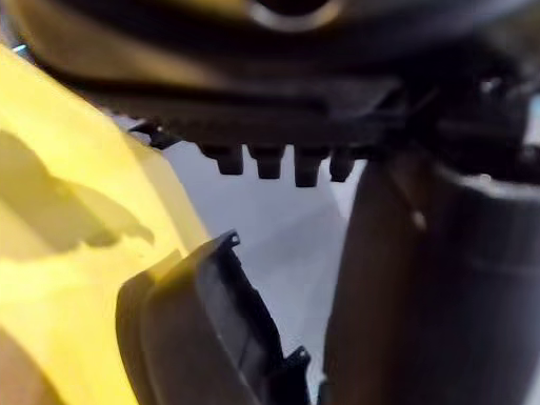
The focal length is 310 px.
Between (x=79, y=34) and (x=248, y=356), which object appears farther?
(x=248, y=356)

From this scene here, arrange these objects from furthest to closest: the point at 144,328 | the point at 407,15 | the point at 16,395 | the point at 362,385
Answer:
the point at 144,328, the point at 16,395, the point at 362,385, the point at 407,15

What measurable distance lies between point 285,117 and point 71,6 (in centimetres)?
3.2

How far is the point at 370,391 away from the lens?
0.059 m

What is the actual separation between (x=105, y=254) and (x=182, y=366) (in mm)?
76

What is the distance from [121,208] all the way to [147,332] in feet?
0.371

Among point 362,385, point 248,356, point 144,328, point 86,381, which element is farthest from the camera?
point 248,356

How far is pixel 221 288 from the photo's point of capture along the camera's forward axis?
235mm

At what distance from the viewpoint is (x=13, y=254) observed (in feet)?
0.379

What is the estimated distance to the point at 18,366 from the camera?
0.091 m

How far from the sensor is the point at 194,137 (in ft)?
0.216

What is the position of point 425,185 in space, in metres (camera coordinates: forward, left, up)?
(0.046, -0.023, 0.002)

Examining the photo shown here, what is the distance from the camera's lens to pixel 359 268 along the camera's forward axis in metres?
0.060

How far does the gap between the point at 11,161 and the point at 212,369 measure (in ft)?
0.424

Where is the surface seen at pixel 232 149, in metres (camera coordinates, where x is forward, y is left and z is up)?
(0.086, 0.010, 0.014)

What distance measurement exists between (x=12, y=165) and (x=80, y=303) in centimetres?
6.9

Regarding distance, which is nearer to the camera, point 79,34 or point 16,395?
point 79,34

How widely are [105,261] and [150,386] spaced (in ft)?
0.224

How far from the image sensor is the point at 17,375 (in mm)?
89

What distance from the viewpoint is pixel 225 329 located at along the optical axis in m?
0.220

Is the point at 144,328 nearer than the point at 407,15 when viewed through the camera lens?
No

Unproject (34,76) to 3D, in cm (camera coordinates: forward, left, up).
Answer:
(22.2, 15.8, 8.5)

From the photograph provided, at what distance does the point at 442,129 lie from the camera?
4.9cm
